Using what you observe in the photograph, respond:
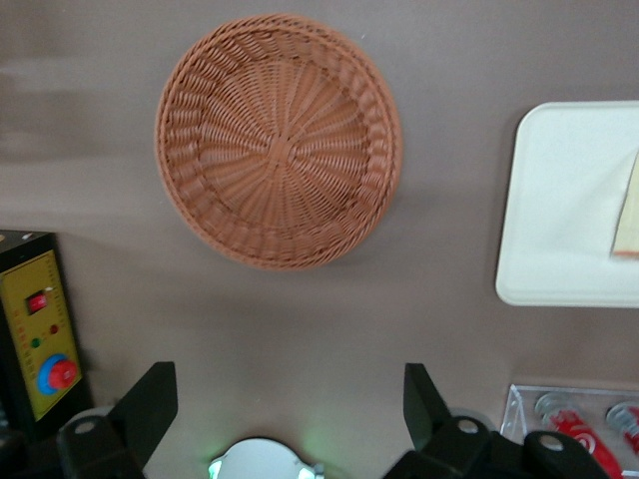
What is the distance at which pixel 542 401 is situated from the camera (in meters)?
0.59

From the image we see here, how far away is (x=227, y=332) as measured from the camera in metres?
0.61

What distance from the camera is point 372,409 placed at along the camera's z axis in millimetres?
631

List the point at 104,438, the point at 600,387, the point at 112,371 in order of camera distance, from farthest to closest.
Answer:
1. the point at 112,371
2. the point at 600,387
3. the point at 104,438

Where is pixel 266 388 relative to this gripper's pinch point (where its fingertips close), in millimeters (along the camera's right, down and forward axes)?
(-80, 184, 471)

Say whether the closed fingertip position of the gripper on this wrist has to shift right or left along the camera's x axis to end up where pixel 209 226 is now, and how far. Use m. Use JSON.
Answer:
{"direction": "left", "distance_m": 0.134}

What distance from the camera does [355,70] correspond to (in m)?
0.42

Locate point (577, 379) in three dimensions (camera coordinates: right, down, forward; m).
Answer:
(0.385, 0.204, 0.580)

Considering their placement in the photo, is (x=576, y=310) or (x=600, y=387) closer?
(x=576, y=310)

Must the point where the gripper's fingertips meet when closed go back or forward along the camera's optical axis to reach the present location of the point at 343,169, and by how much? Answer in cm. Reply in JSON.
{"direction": "forward", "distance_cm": 32.7}

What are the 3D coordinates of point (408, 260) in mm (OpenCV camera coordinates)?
(121, 23, 540)

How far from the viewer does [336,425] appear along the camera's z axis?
64.8cm

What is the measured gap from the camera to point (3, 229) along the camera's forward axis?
1.890 ft

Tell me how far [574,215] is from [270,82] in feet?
1.39

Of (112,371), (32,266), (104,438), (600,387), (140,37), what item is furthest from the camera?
(112,371)

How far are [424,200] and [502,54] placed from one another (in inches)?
7.45

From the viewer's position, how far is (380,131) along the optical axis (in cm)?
44.6

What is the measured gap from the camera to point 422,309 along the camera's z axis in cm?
56.3

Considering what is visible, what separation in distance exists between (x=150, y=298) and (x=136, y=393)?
0.52 metres

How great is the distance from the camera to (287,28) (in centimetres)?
40.4

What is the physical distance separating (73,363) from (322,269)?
1.421 feet

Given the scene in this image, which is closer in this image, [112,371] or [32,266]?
[32,266]

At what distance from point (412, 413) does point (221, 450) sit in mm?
672

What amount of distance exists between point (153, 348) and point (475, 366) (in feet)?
1.68

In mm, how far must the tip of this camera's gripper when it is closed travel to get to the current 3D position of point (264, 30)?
376

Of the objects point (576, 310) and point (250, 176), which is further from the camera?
point (576, 310)

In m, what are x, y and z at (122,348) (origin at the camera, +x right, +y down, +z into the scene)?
(-0.329, 0.171, 0.633)
